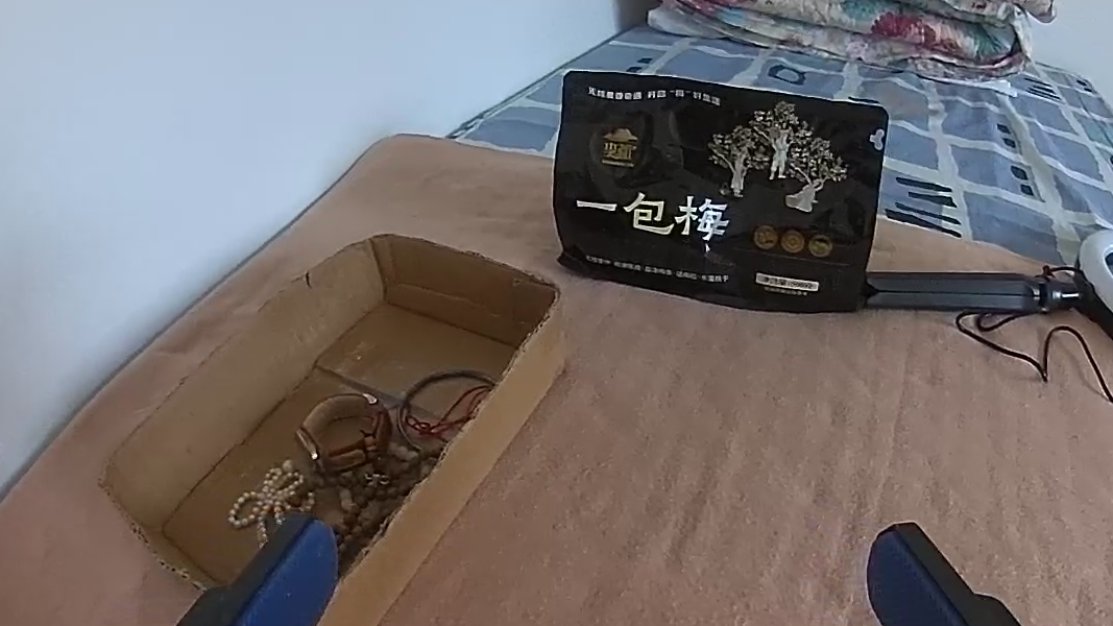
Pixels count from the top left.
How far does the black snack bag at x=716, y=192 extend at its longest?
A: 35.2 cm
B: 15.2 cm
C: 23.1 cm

C

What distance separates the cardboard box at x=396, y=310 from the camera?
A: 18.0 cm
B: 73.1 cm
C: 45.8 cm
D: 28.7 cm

C

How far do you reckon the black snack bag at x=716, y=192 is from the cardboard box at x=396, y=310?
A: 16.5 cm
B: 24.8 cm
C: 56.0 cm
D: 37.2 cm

B

